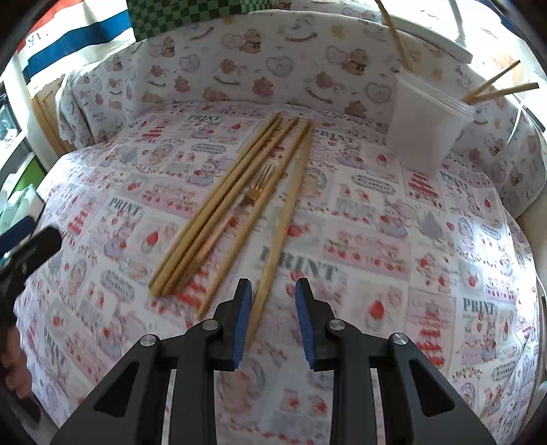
Depth reading at the spot at (250,192)? 16.9 centimetres
How far apart, point to point, are the translucent cup at (427,130) and the spot at (268,51)? 20.7 centimetres
What distance is the small golden fork at (260,185) from the camera at? 17.6 centimetres
depth from camera for the translucent cup at (427,130) 14.8 centimetres
Depth reading at the spot at (408,271)? 13.3 centimetres
